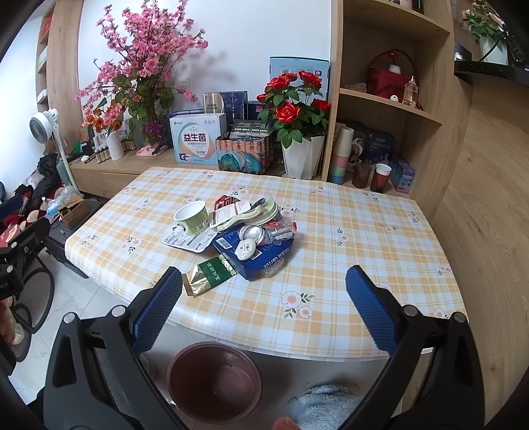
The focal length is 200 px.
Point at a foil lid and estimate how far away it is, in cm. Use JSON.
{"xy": [251, 233], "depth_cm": 43.7}
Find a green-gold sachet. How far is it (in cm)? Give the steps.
Pixel: (208, 275)
Edge pixels: (200, 263), (214, 288)
Size in pixels = sqrt((214 - 200)^2 + (288 - 263)^2) = 29 px
Physical size: about 5.8 cm
Distance = focal length * physical size / size in pixels = 200 * 5.8 / 29 = 40.0 cm
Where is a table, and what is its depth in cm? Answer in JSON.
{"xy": [347, 238], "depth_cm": 51.4}
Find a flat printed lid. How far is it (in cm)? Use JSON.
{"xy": [188, 239], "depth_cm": 46.8}
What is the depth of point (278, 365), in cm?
63.2
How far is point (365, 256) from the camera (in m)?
0.462
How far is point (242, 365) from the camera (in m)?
0.598
